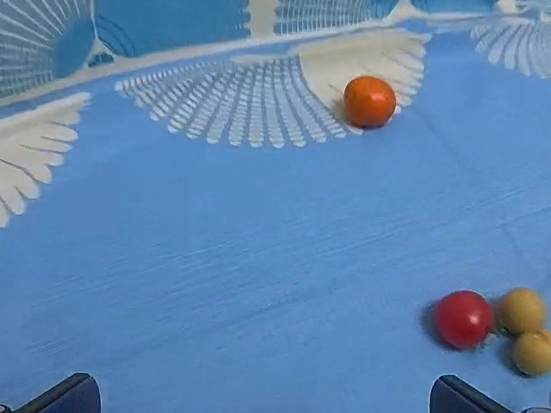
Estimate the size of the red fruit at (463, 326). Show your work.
True span ≈ 3.1 cm
Edges: (463, 290), (463, 348)
Span in pixels = 348 - 290 = 58 px
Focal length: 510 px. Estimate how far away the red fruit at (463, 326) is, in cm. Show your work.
Depth = focal length · true span / span in pixels = 510 · 3.1 / 58 = 27.3 cm
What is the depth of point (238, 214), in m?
0.316
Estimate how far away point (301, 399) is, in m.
0.245
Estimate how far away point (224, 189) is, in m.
0.329
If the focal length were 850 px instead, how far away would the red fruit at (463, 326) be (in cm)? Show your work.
Depth = focal length · true span / span in pixels = 850 · 3.1 / 58 = 45.4 cm
